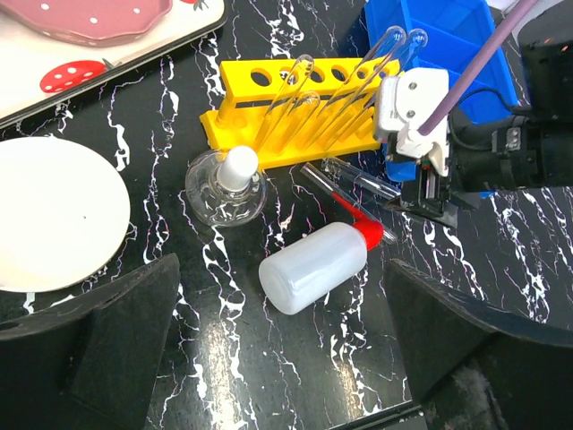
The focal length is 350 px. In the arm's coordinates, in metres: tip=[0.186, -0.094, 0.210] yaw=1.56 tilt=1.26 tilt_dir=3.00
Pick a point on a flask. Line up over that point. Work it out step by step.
Flask: at (225, 186)
Going straight down, the gripper lands at: (201, 311)
Error right in the picture: about -0.001 m
Error up in the picture: about 0.099 m
Picture right, in the arm's axes = (cos(yaw), sin(yaw)) = (cos(1.56), sin(1.56)) = (0.011, 1.000)
Picture up, in the arm's axes = (-sin(yaw), cos(yaw)) = (-1.000, 0.011)
Move = error right * picture right + error up * picture up = -0.001 * (0.011, 1.000) + 0.099 * (-1.000, 0.011) = (-0.099, 0.000) m
New position = tip + move = (0.186, -0.094) + (-0.099, 0.000) = (0.087, -0.094) m
Distance to move = sqrt((-0.099)^2 + 0.000^2) = 0.099 m
Already lined up (within 0.02 m)? 0.099 >= 0.02, so no
